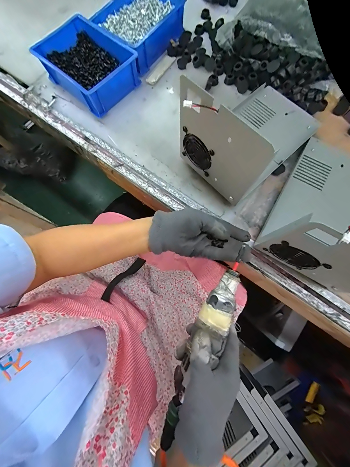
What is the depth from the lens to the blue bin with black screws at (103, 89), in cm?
43.2
